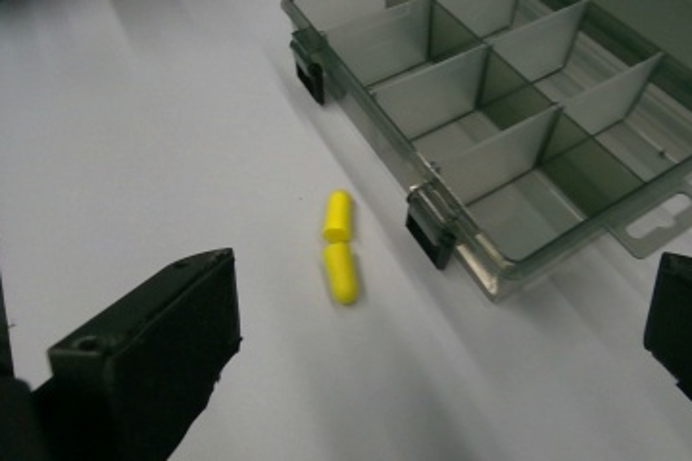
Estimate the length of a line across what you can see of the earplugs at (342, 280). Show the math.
Actual span ≈ 2.5 cm
Opposite edges: (335, 245), (347, 304)
Span in pixels = √((347 − 335)² + (304 − 245)²) = 60 px
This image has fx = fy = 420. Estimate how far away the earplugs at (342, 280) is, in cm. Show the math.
Depth = focal length × actual span / span in pixels = 420 × 2.5 / 60 = 17.5 cm
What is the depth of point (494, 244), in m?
0.143
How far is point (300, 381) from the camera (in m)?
0.160
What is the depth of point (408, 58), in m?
0.240
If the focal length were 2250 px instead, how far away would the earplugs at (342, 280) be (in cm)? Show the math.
Depth = focal length × actual span / span in pixels = 2250 × 2.5 / 60 = 93.8 cm
